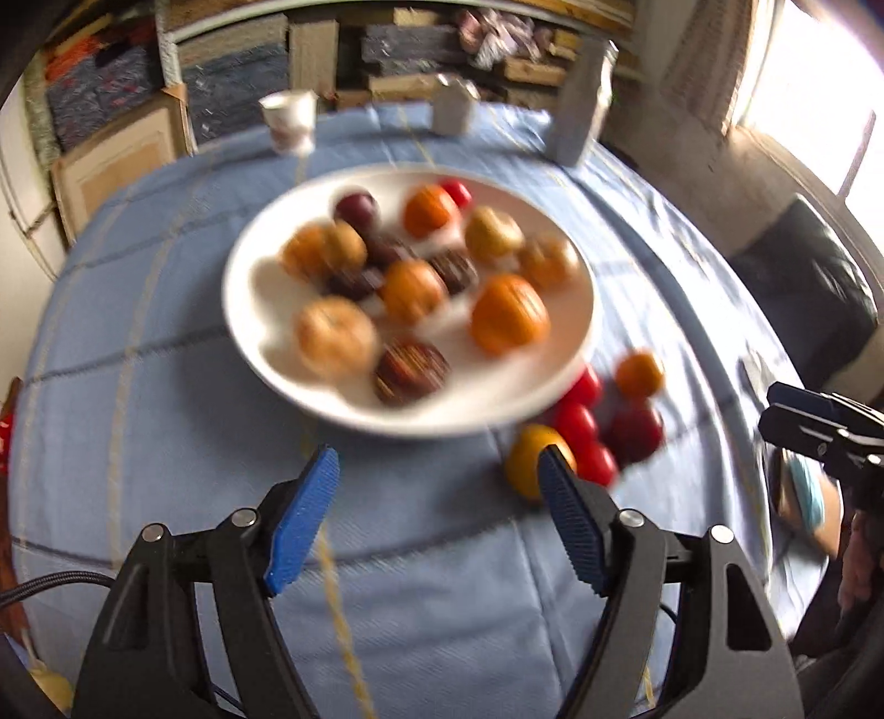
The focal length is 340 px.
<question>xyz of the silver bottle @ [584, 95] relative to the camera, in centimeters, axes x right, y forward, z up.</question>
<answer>(19.1, 30.6, 34.8)</answer>
